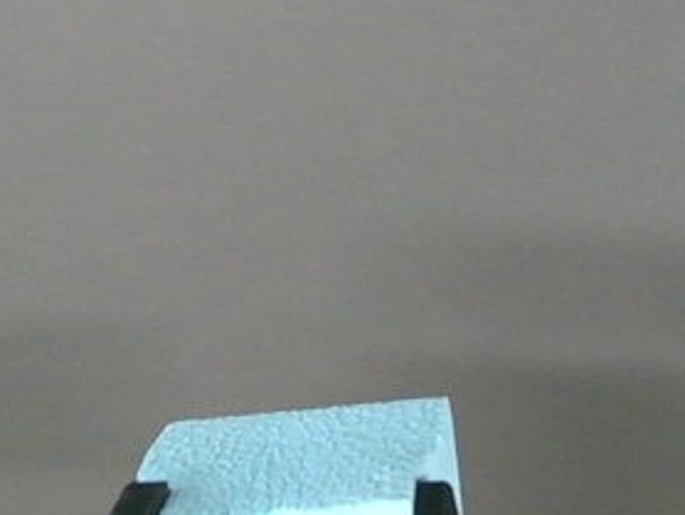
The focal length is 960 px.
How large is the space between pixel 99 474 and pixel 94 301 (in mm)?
74

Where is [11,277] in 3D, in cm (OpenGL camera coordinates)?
(-13.3, -0.8, -38.3)

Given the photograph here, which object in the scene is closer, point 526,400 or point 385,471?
point 385,471

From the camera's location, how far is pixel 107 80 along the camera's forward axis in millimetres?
363

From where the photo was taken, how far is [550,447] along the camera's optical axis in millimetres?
390

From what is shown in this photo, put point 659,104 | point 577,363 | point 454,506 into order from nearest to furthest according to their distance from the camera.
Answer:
point 454,506
point 659,104
point 577,363

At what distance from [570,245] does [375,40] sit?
10.9cm

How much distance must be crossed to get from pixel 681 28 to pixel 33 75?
0.245 m

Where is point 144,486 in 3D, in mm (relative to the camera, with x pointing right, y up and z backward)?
(-33, -38, -161)

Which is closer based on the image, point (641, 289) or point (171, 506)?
point (171, 506)

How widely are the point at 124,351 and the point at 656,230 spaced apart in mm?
216

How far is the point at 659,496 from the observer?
39.2 cm

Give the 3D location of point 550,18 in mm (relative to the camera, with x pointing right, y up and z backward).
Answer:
(77, 89, -350)

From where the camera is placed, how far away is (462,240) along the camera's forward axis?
372mm

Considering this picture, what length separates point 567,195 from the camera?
366 millimetres

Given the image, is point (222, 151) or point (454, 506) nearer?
point (454, 506)

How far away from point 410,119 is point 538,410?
0.128 meters

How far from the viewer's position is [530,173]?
364 millimetres

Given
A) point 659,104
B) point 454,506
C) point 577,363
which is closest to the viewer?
point 454,506

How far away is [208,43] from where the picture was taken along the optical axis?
0.358 metres

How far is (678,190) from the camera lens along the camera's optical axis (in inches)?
14.30

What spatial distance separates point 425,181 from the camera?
36.7 cm

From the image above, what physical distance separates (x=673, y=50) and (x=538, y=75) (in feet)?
0.167
